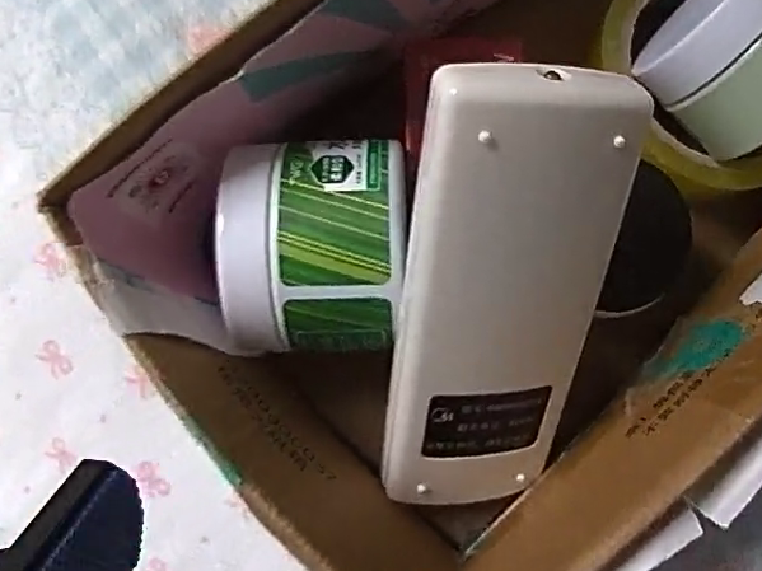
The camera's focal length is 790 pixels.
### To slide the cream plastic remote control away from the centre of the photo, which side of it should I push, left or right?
left

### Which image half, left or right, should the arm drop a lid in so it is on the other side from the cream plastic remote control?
left

